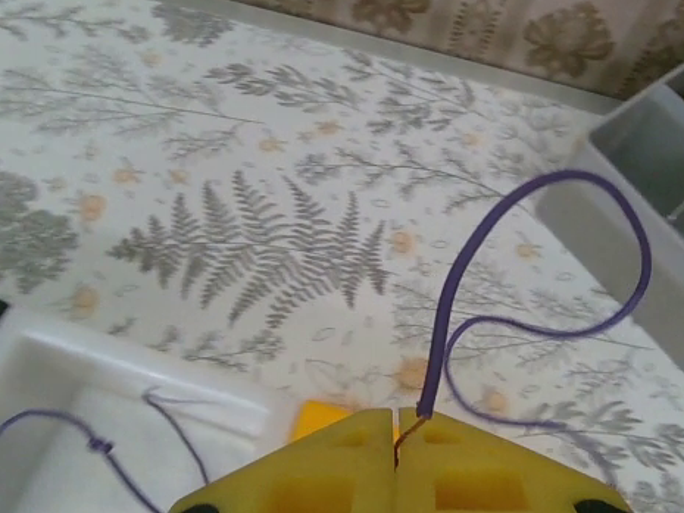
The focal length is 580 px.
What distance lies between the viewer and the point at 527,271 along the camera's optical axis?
0.348 meters

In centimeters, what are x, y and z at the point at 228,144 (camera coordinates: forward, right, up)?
(37.2, -7.2, 7.2)

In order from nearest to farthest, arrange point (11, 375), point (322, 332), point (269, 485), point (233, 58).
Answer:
point (269, 485) < point (11, 375) < point (322, 332) < point (233, 58)

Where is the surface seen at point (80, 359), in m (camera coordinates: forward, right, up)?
(0.239, -0.104, -0.040)

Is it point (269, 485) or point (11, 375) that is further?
point (11, 375)

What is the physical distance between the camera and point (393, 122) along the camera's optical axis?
1.278ft

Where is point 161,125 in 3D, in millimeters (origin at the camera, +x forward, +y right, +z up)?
(374, -116, 85)

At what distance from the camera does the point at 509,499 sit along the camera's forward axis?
2.80 inches

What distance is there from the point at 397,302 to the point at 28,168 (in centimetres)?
23.4

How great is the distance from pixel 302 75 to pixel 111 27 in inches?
5.50

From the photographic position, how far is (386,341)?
0.322 meters

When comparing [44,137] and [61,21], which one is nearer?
[44,137]

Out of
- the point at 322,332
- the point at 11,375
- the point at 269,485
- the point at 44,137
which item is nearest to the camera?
the point at 269,485

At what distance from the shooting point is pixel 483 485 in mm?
74

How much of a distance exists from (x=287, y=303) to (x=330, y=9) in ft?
0.811

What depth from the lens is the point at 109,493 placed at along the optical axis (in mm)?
279

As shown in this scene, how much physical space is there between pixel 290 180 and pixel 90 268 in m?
0.124

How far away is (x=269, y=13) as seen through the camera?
1.432 feet

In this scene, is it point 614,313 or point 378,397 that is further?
point 614,313

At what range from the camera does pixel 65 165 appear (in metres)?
0.356

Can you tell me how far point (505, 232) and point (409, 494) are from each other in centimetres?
30.9

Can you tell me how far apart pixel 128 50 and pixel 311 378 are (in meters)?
0.260

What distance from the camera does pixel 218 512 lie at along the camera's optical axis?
0.066m
